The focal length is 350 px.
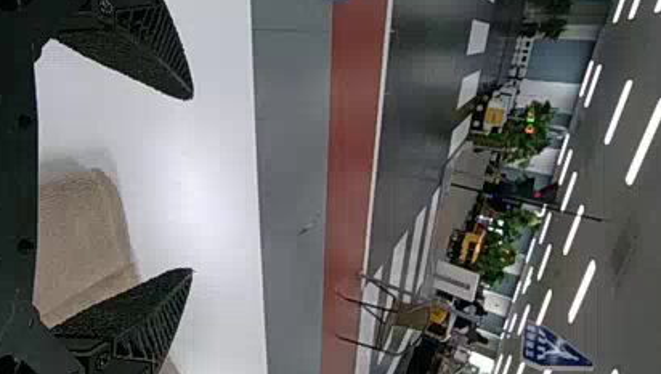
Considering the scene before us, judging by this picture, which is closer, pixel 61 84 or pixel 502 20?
pixel 61 84

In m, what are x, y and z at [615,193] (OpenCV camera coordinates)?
(4.589, 0.103, 5.564)

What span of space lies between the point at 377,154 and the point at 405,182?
4.139ft

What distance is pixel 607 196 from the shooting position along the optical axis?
5936 millimetres

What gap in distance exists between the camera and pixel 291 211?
84.52 inches

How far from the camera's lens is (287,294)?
2369mm

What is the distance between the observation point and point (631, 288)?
4.122 metres

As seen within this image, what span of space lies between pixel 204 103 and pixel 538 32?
44.156 feet

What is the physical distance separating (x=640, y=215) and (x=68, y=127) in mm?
5853

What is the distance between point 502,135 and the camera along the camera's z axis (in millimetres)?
8106

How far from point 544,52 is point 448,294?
864.8 cm

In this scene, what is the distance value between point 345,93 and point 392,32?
2.892 ft

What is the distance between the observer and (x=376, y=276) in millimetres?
4222

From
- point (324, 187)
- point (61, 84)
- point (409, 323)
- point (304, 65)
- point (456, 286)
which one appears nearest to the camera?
point (61, 84)

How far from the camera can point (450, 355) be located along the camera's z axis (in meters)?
8.851

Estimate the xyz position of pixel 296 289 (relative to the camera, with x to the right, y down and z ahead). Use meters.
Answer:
(-0.243, 0.721, 2.447)

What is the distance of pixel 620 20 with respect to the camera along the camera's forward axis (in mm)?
8608

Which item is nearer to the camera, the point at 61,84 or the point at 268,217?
the point at 61,84

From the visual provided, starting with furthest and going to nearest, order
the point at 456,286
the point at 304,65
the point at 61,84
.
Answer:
the point at 456,286
the point at 304,65
the point at 61,84

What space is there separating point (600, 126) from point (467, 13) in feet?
16.256

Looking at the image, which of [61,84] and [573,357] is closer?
[61,84]

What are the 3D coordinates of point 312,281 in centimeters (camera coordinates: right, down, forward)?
(-14.2, 72.3, 266.1)

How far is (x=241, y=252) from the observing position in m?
0.533
